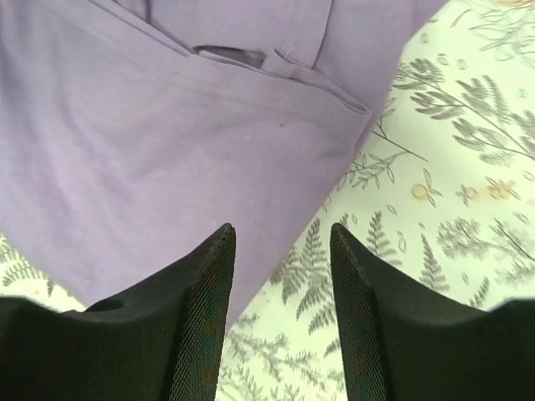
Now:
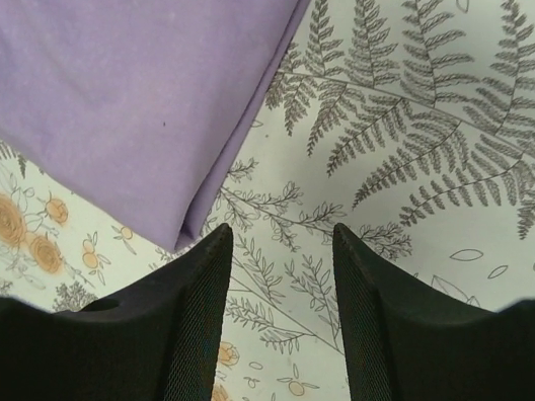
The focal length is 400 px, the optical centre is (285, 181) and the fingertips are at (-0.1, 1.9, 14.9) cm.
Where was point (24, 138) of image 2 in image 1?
[73, 279]
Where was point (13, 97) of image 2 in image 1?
[68, 249]
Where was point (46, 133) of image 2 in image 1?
[92, 280]
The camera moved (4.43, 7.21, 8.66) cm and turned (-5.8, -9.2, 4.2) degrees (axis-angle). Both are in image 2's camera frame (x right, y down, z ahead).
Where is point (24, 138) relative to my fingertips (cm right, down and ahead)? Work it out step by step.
In image 1: (73, 279)
Lens distortion: small
Corrected for the turn = (73, 279) rotated by (5.8, 9.2, -4.2) degrees = (158, 244)
Shift in x = 158 − 24 = 134 px
Pixels from centre = 158 − 285 = -127 px
Depth = (focal length × move right − pixels from centre × move ahead) / shift = (400 × 4.43 − (-127) × 8.66) / 134 = (1772 − (-1099.82)) / 134 = 2871.82 / 134 = 21.4 cm
Right of the camera ≈ -14.1 cm
Down from the camera ≈ -2.4 cm
Offset = (right, down, depth) − fingertips = (-14.1, -2.4, 21.4) − (-0.1, 1.9, 14.9) = (-14.0, -4.3, 6.5) cm
If I closed now, would that point be between the fingertips? no
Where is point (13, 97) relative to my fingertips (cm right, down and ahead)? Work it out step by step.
In image 1: (68, 249)
Lens distortion: small
Corrected for the turn = (68, 249) rotated by (5.8, 9.2, -4.2) degrees = (151, 217)
Shift in x = 151 − 13 = 138 px
Pixels from centre = 151 − 285 = -134 px
Depth = (focal length × move right − pixels from centre × move ahead) / shift = (400 × 4.43 − (-134) × 8.66) / 138 = (1772 − (-1160.44)) / 138 = 2932.44 / 138 = 21.2 cm
Right of the camera ≈ -14.6 cm
Down from the camera ≈ -4.5 cm
Offset = (right, down, depth) − fingertips = (-14.6, -4.5, 21.2) − (-0.1, 1.9, 14.9) = (-14.5, -6.4, 6.3) cm
If I closed now, would that point be between the fingertips? no
